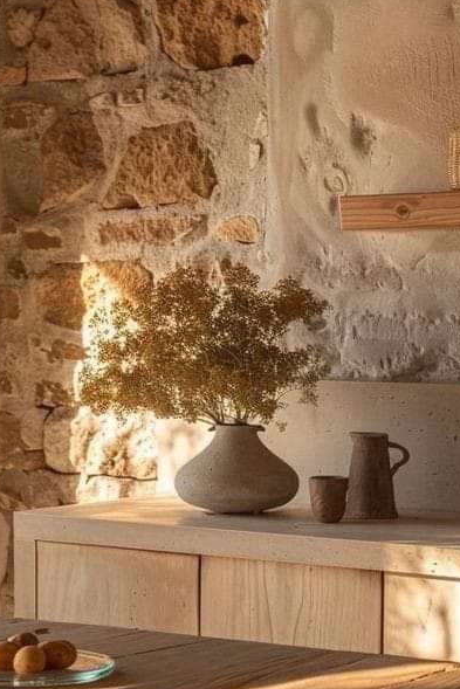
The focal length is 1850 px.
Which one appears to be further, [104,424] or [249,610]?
[104,424]

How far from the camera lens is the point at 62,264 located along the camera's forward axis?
15.9ft

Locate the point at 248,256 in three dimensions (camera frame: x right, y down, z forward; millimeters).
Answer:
(46, -214, 4526)

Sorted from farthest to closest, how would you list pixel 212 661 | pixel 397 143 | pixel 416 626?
pixel 397 143, pixel 416 626, pixel 212 661

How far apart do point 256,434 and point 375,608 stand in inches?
25.2

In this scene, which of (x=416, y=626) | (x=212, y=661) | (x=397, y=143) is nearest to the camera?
(x=212, y=661)

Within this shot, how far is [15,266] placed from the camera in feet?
16.3

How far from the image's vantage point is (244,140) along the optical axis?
4.53m

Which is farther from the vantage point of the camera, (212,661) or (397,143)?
(397,143)

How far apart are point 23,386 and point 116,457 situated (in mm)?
376

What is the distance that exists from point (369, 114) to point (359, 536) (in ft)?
3.78

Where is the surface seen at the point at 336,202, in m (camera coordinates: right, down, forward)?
(0.25, -0.33, 4.38)

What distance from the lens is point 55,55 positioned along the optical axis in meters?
4.87

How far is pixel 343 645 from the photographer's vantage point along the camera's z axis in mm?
3576

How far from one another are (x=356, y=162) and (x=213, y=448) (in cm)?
79

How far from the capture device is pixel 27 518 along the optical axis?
410 centimetres

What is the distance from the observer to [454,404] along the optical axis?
164 inches

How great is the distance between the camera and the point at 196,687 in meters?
2.18

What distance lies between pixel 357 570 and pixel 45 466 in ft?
4.98

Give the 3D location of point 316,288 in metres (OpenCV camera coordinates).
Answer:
(0.21, -0.13, 4.42)

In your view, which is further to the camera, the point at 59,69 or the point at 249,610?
the point at 59,69

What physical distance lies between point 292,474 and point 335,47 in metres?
1.04

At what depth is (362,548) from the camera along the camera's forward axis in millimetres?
3559
